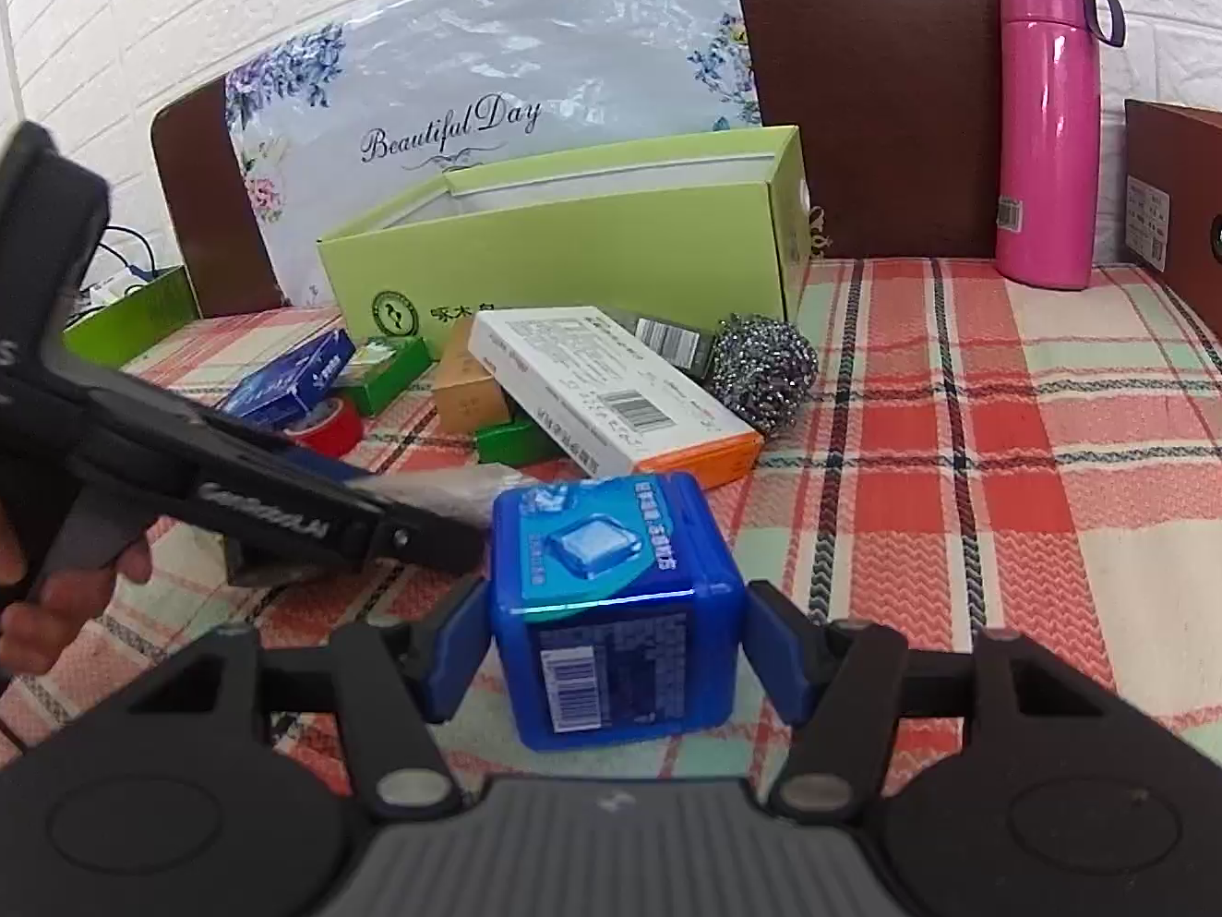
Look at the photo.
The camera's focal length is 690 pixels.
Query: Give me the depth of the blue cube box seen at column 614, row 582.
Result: 13.1 centimetres
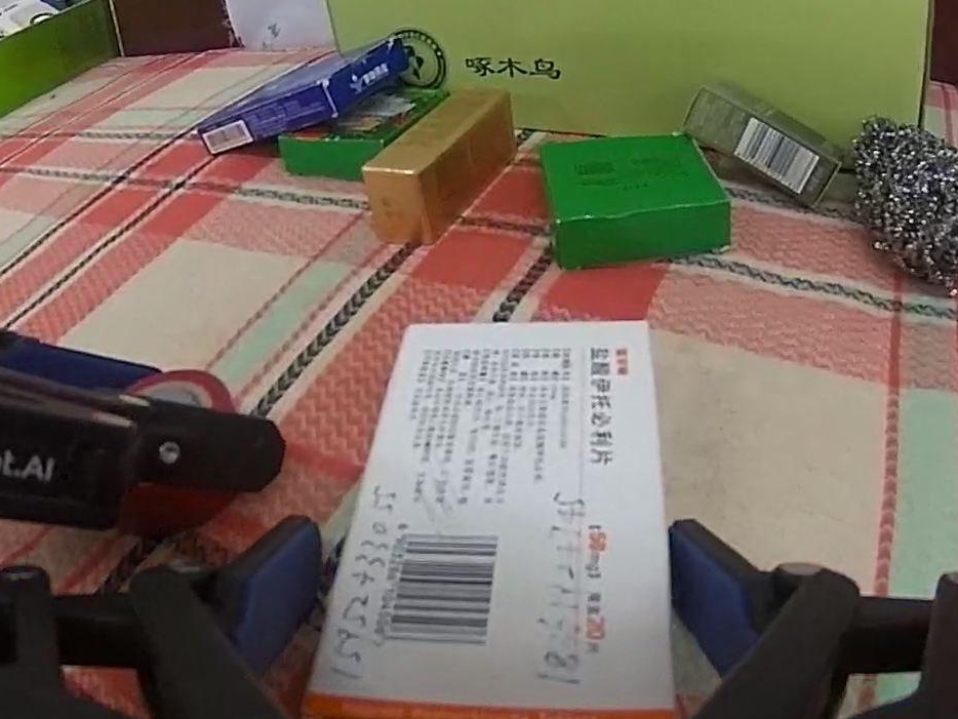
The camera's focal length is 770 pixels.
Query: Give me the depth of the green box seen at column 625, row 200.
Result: 25.2 centimetres
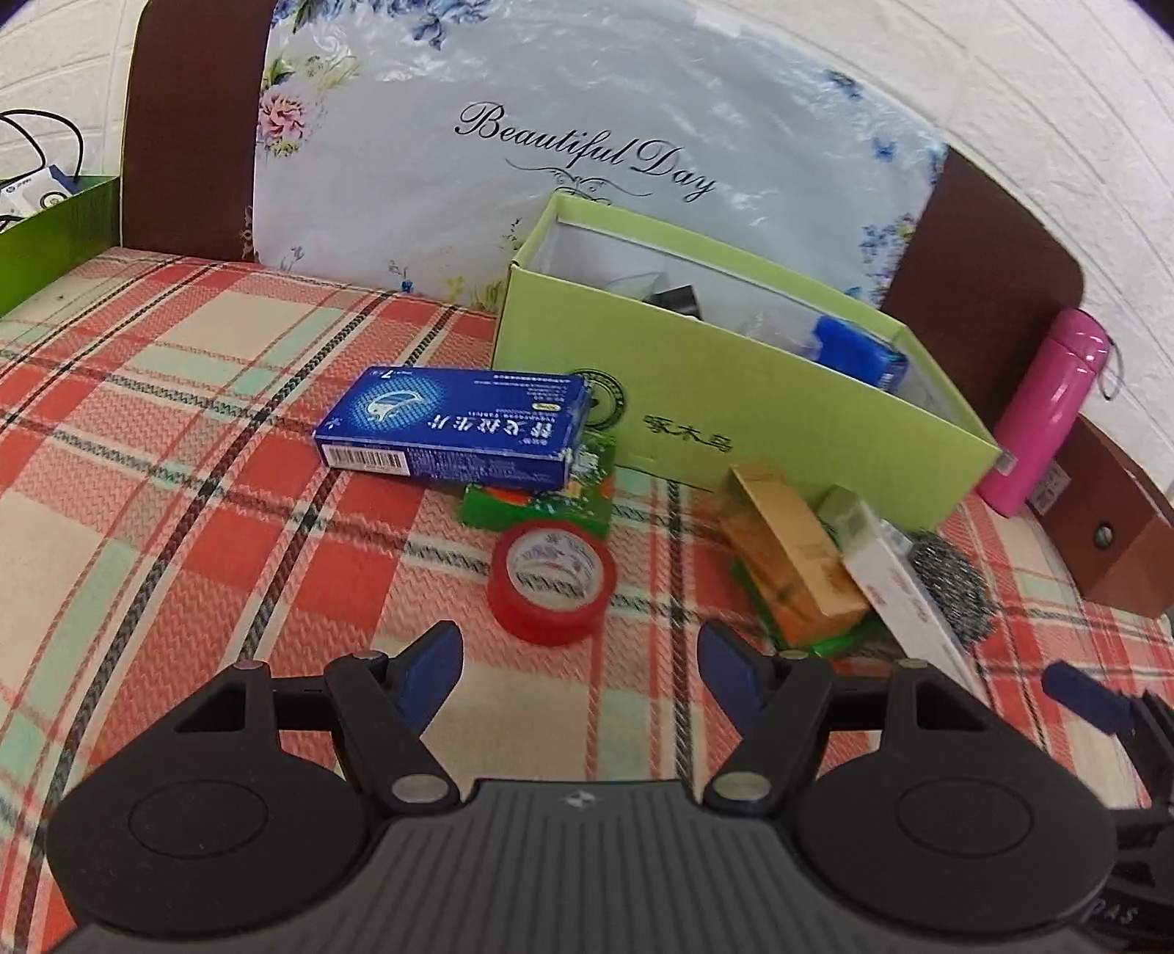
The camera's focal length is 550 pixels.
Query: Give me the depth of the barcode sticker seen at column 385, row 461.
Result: 21.3 centimetres
